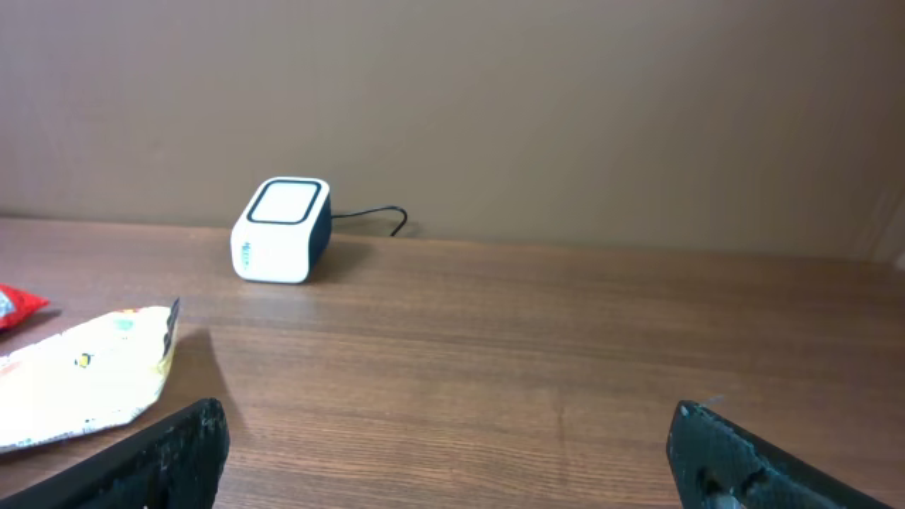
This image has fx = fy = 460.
the snack bag at (82, 381) lateral offset (m; use signs: + is right) = -0.250
